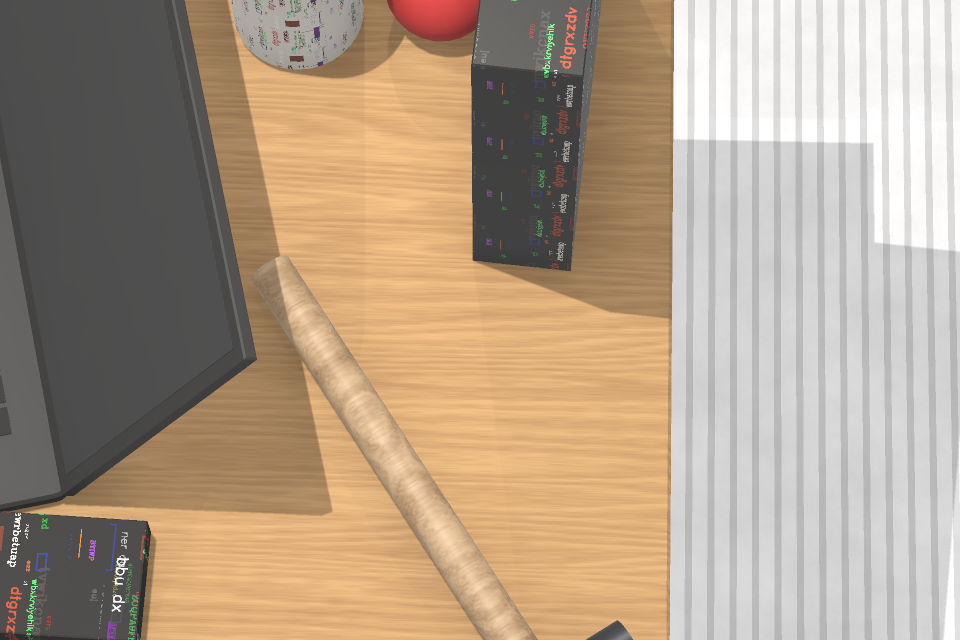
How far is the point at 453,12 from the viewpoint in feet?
7.167

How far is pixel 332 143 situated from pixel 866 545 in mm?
740

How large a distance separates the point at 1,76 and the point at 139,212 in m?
0.181

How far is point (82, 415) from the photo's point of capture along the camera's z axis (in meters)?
2.114

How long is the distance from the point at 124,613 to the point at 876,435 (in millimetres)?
876

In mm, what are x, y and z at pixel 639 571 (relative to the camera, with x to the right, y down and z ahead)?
(89, 141, 2132)

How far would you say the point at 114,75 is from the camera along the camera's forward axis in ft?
6.841

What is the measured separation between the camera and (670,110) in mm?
2219

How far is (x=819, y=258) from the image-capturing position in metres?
2.865

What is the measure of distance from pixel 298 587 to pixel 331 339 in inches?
5.55

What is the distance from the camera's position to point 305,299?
84.93 inches

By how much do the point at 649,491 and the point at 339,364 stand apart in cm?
18.9

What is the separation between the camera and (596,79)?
7.298 ft

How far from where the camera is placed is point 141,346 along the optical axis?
6.757 feet

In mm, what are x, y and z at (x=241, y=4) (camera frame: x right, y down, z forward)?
(-135, -179, 2162)

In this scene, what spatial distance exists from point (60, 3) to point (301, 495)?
307mm

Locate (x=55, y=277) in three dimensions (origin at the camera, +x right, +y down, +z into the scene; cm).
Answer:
(-23.8, -2.4, 214.0)

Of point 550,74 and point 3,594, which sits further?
point 3,594

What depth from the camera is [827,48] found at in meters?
2.917

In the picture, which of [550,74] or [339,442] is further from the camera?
[339,442]
